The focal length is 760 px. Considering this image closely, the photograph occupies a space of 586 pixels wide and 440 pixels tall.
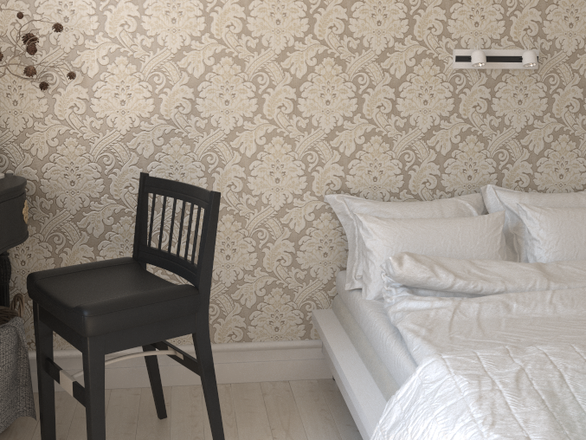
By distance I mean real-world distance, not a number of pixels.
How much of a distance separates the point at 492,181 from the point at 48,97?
168 cm

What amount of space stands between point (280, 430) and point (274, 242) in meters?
0.68

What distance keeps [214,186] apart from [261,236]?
26cm

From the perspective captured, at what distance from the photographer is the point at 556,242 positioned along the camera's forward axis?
2672mm

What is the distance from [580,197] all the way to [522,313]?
78 centimetres

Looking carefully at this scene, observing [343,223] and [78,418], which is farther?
[343,223]

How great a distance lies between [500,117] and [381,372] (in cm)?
118

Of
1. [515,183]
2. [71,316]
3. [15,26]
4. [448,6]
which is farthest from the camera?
[515,183]

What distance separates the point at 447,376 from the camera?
1.74 metres

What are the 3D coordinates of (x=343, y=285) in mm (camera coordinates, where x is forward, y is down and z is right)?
(2826, 239, 184)

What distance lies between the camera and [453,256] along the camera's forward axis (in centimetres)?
261

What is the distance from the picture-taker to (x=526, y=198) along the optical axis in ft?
9.36

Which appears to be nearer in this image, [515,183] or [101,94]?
[101,94]

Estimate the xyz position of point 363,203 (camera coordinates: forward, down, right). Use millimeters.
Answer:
(2800, -60, 256)

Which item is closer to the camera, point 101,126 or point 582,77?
point 101,126

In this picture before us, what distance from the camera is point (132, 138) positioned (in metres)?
2.72

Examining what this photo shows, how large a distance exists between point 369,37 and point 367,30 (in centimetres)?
3

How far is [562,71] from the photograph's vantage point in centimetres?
290

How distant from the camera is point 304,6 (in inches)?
107

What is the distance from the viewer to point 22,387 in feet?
8.49

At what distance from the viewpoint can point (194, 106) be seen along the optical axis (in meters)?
2.73

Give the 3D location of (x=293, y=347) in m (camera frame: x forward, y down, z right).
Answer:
(2.96, 0.49, 0.00)

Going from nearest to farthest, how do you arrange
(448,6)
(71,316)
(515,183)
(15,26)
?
(71,316), (15,26), (448,6), (515,183)
